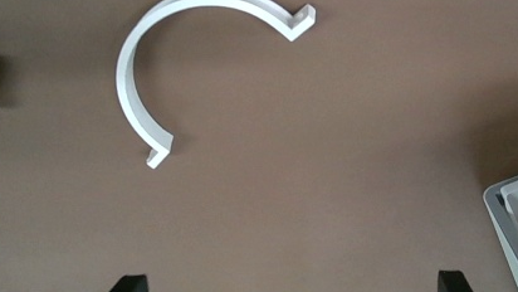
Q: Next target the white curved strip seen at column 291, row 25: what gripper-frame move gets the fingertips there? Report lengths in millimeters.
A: About 18 millimetres to the left, 98 millimetres up and 220 millimetres forward.
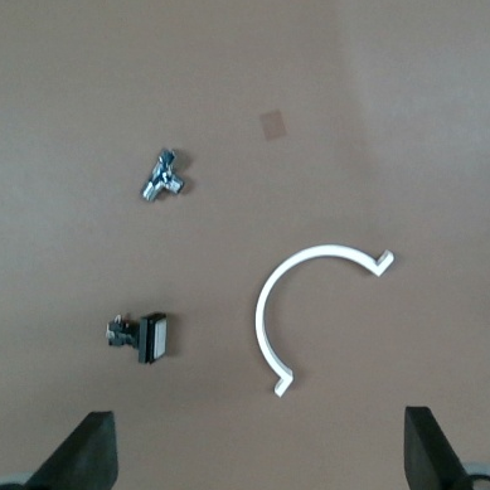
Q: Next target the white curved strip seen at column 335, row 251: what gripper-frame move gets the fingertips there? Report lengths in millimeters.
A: About 55 millimetres to the right, 12 millimetres up and 368 millimetres forward.
